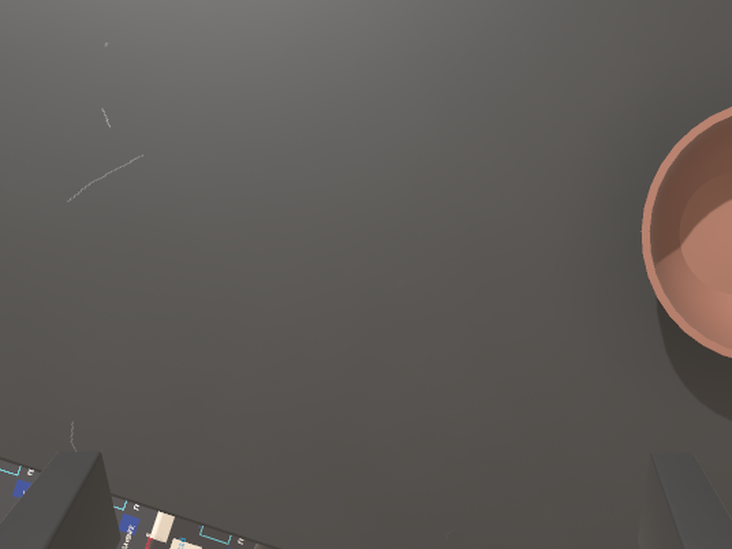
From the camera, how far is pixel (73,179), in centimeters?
Looks like 34.5 cm.
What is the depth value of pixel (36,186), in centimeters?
It's roughly 34.7 cm from the lens.
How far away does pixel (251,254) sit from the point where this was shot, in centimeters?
I'd estimate 34.2 cm.
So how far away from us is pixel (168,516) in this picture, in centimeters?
That's 132.7 cm.
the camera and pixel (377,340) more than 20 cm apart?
Yep.
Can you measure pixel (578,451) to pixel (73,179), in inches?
My estimate is 9.1 in.
